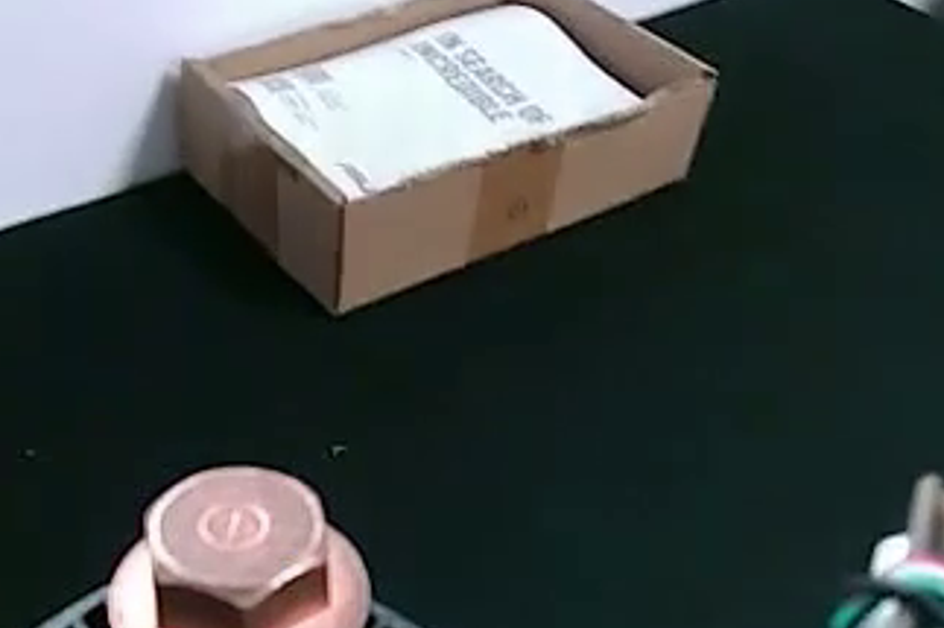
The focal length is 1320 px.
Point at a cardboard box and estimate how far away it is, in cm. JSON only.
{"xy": [352, 252], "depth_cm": 47.4}
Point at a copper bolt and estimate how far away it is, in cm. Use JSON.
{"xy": [241, 594], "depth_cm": 10.5}
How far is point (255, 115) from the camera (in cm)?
49.0
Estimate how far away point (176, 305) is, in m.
0.486
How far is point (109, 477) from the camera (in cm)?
41.9
